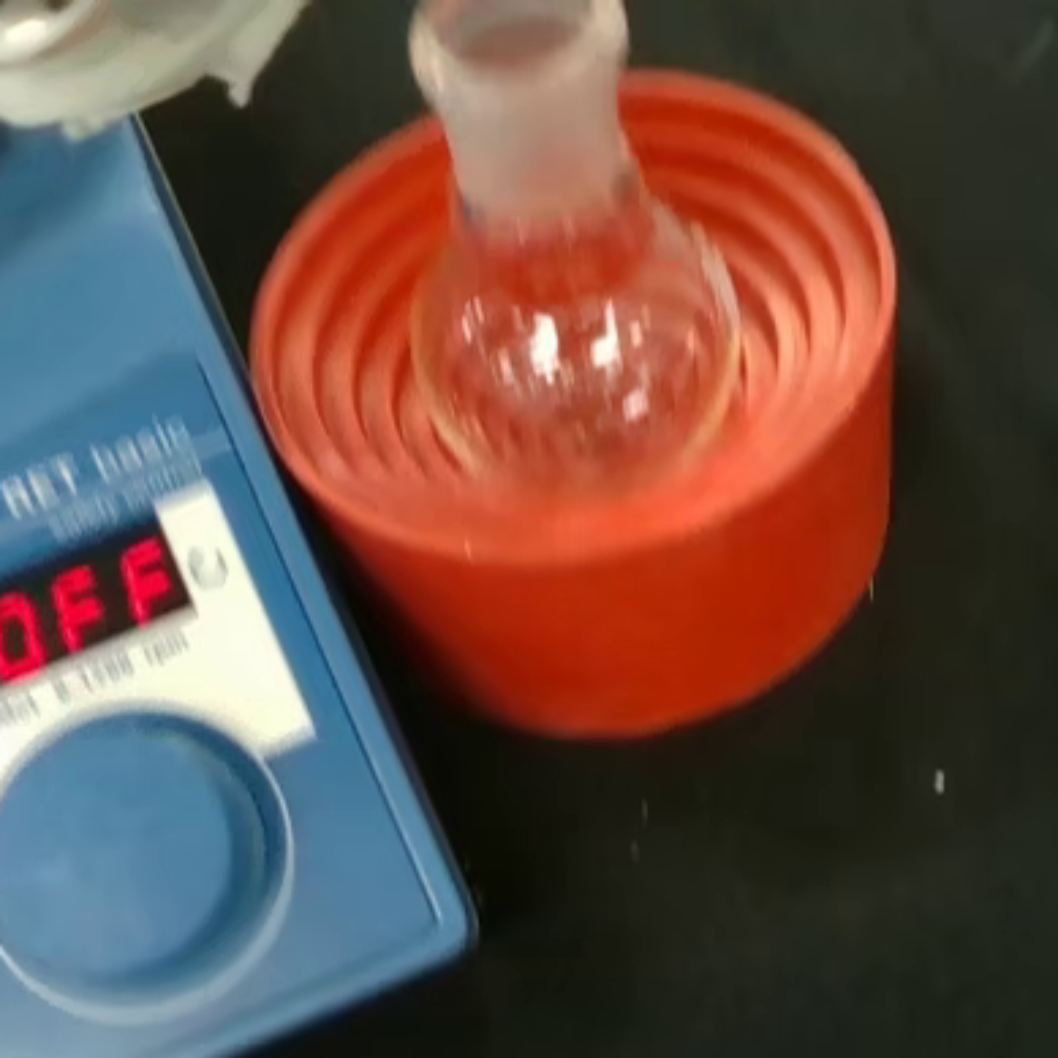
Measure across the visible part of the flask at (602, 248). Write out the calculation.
True size ≈ 3.8 cm
Edges: (442, 251), (711, 247)
Size in the image = sqrt((711 - 442)^2 + (251 - 247)^2) = 269 px
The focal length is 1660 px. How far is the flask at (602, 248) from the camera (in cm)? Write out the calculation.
Distance = focal length * true size / size in the image = 1660 * 3.8 / 269 = 23.4 cm
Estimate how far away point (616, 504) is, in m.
0.231
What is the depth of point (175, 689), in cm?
22.2
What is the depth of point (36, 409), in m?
0.235
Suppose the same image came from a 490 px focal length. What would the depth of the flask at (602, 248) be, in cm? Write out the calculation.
Distance = focal length * true size / size in the image = 490 * 3.8 / 269 = 6.9 cm
